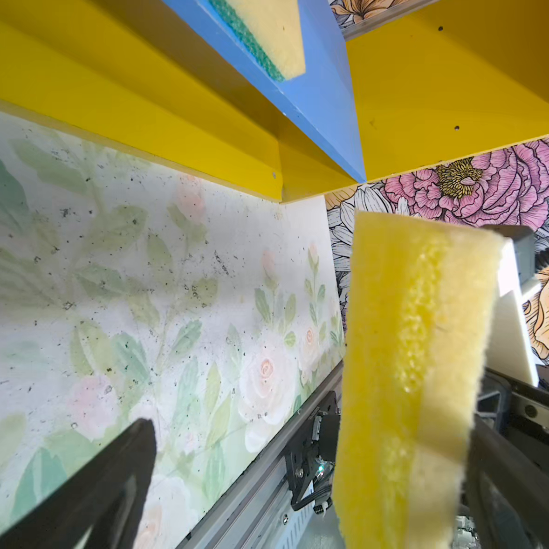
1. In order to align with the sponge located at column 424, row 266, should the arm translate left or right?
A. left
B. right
B.
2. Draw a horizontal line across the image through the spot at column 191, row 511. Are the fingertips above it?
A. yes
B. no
A.
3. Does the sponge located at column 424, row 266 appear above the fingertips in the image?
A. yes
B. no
A.
